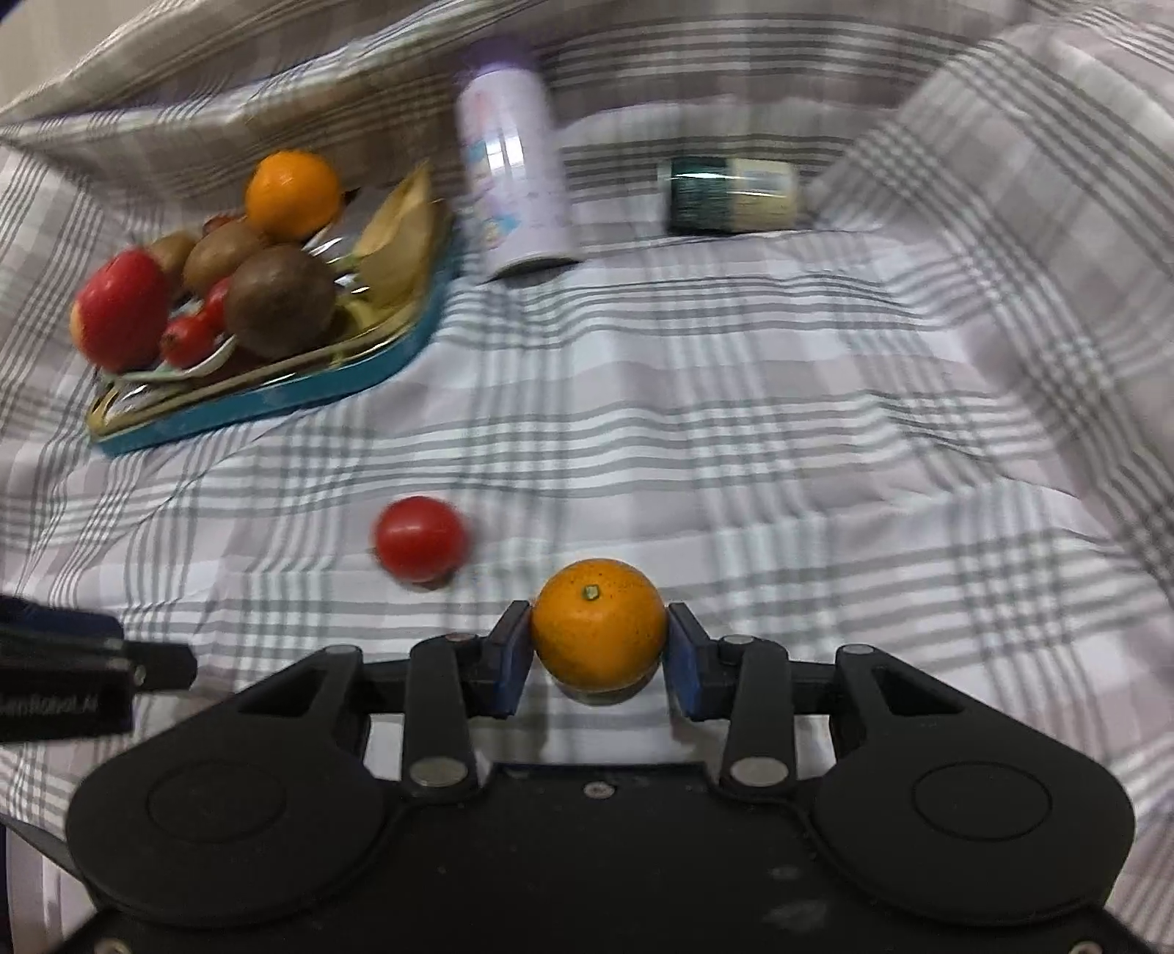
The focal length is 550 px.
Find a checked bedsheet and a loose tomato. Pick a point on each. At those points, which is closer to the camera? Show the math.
Checked bedsheet: pixel (808, 441), depth: about 22.3 cm
Loose tomato: pixel (420, 540), depth: about 18.4 cm
Comparison: 18.4 < 22.3
Closer: loose tomato
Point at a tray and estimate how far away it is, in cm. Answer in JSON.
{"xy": [294, 397], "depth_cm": 26.6}
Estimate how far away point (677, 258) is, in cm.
32.0
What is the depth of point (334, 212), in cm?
31.3
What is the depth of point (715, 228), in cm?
34.6
